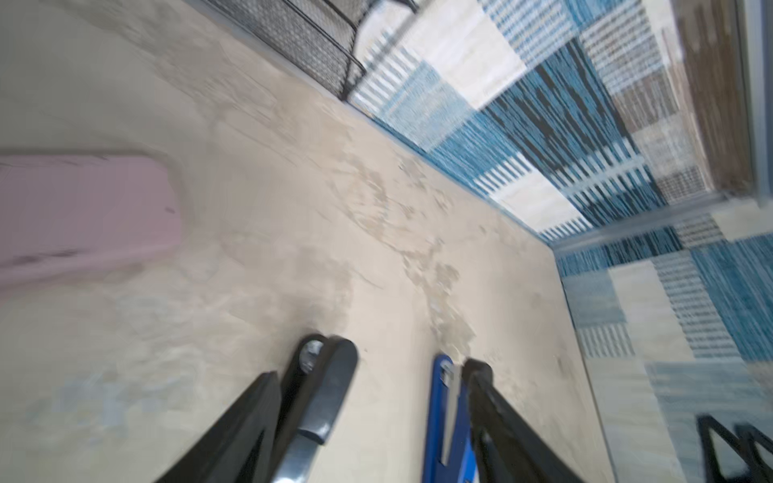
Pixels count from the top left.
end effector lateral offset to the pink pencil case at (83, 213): left 17.1 centimetres
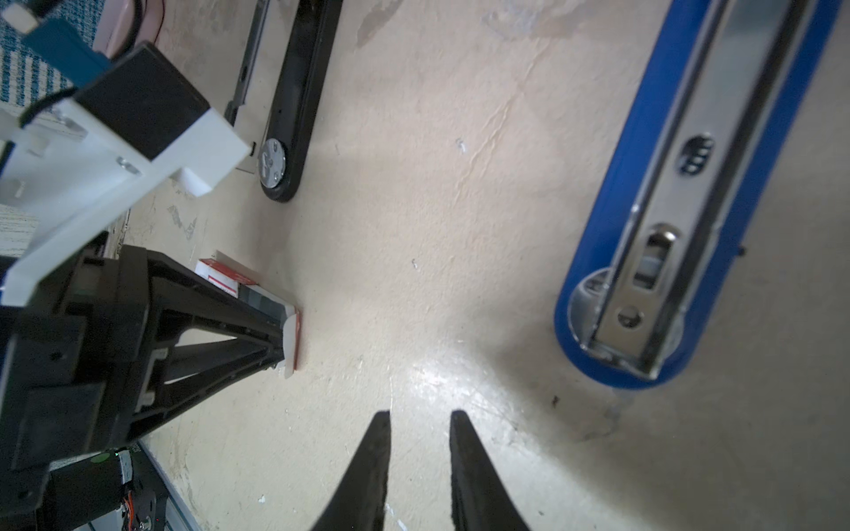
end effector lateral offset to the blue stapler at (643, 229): right 5.5 centimetres
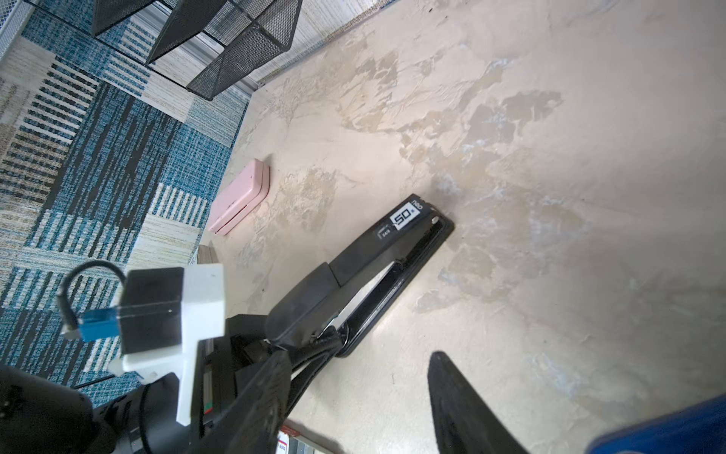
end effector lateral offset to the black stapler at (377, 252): right 1.5 centimetres
